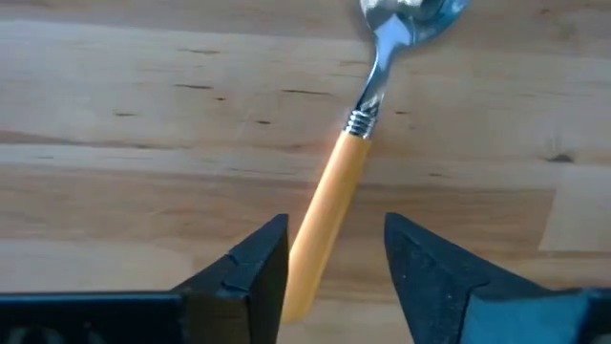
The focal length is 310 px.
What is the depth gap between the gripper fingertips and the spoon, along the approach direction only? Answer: 1.4 inches
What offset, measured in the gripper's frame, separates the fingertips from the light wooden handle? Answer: left: 0.4 inches; down: 0.8 inches; forward: 0.7 inches
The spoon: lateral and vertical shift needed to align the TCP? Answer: right: 1.0 inches; up: 2.7 inches
